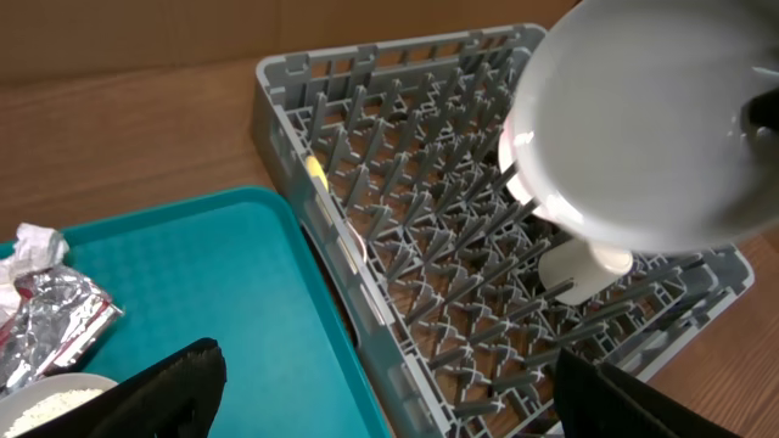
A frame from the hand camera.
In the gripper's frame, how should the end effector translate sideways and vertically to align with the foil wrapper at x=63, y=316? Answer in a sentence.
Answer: The in-plane displacement from the gripper axis to the foil wrapper at x=63, y=316 amounts to 27.0cm left and 14.2cm down.
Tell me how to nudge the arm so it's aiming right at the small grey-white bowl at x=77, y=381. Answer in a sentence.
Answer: Lining up the fingers on the small grey-white bowl at x=77, y=381 means moving them 25.4cm left and 18.6cm down.
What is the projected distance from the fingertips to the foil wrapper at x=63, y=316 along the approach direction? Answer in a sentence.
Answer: Only counting the approach direction, the foil wrapper at x=63, y=316 is forward of the fingertip plane by 18.4cm.
